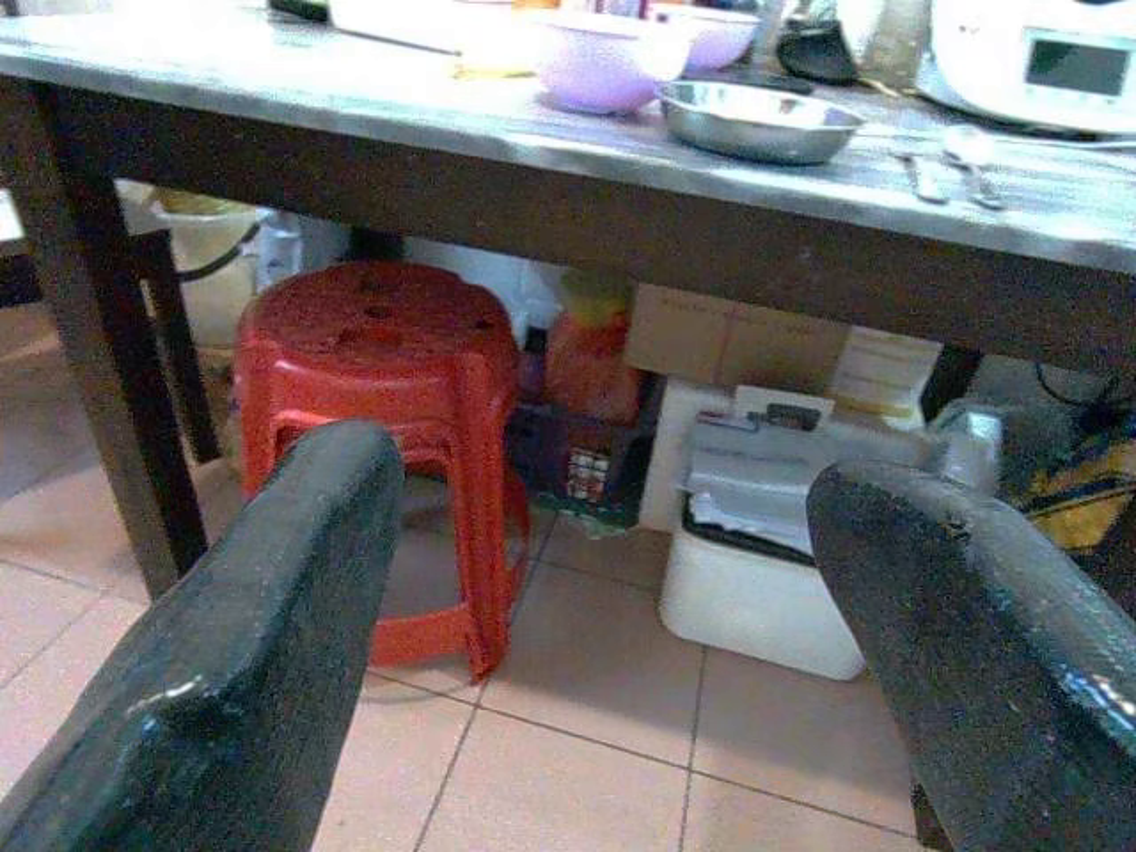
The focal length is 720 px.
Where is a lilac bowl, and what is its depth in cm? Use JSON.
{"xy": [600, 63], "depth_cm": 53.6}
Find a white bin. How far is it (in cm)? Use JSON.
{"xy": [732, 599], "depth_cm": 97.8}
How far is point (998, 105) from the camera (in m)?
0.734
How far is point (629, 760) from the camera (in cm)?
89.7
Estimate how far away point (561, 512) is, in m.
1.265
